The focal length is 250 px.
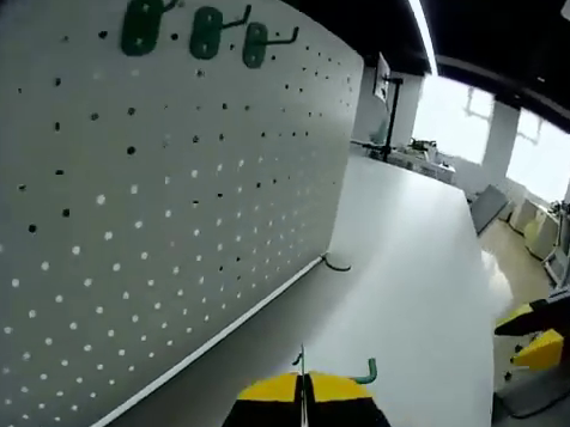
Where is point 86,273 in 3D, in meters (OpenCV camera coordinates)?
(-0.135, 0.033, 0.129)

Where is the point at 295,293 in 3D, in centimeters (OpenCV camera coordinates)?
(1.5, 12.2, 37.3)

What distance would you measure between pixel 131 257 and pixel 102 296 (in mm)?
37

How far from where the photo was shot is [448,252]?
0.55 m

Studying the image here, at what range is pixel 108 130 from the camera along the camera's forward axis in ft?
0.40

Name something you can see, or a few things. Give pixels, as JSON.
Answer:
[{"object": "green hook", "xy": [373, 373]}]

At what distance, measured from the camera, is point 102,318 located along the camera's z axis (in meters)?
0.14

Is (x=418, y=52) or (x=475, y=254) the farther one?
(x=418, y=52)

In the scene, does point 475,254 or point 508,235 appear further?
point 508,235

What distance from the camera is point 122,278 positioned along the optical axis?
0.511 ft

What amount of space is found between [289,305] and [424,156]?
11.213 ft

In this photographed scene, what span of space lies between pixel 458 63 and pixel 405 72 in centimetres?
125.8

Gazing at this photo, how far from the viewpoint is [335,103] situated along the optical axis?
12.79 inches

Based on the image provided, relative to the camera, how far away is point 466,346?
0.898 feet

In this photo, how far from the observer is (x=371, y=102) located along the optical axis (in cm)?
467.4

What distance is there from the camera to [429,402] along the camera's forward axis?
0.20 meters

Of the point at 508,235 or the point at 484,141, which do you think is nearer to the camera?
the point at 508,235

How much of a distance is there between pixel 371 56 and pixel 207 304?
19.051ft
